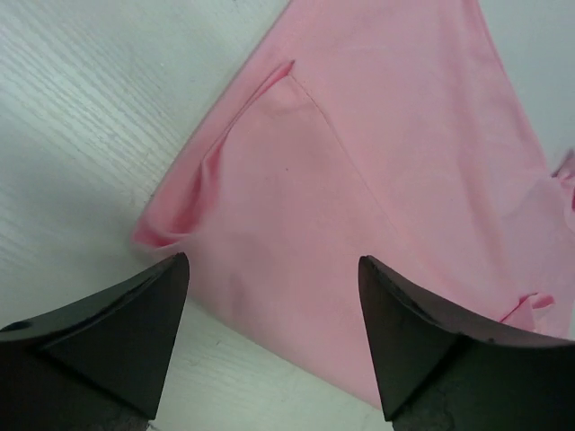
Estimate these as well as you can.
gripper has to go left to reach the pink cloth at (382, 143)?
No
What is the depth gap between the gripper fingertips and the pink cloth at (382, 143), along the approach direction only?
About 12.5 cm.
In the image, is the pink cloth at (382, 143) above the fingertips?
Yes.
